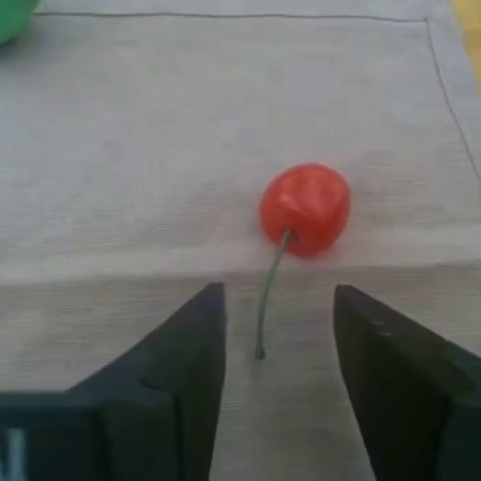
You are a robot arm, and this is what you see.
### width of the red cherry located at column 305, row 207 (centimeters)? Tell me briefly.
The width across the red cherry located at column 305, row 207 works out to 2.5 centimeters.

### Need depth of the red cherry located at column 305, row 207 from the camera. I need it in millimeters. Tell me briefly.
The red cherry located at column 305, row 207 appears at a camera distance of 117 millimeters.

